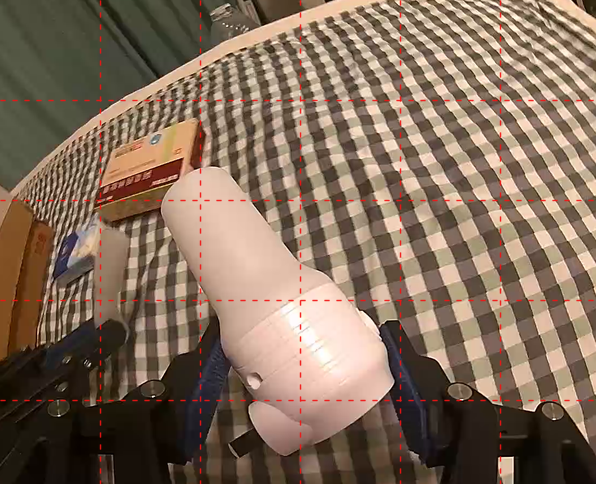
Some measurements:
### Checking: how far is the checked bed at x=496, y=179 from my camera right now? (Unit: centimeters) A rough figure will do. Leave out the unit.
17

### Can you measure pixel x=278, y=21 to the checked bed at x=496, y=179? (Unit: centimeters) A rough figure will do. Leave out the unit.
35

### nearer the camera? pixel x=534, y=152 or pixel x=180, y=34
pixel x=534, y=152

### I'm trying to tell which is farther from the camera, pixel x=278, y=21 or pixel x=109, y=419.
pixel x=278, y=21

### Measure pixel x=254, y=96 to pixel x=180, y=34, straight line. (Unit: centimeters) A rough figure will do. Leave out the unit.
193

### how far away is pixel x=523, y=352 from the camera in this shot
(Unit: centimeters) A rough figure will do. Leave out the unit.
12

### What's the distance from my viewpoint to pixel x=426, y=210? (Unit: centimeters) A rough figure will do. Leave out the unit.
18

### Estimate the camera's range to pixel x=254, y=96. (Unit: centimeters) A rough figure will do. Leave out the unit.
29

